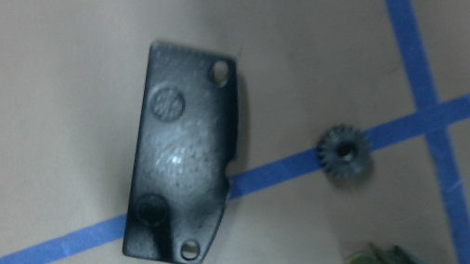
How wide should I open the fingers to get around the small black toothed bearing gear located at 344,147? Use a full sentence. Side to side, the width of the small black toothed bearing gear located at 344,147 is about 2.1 cm.
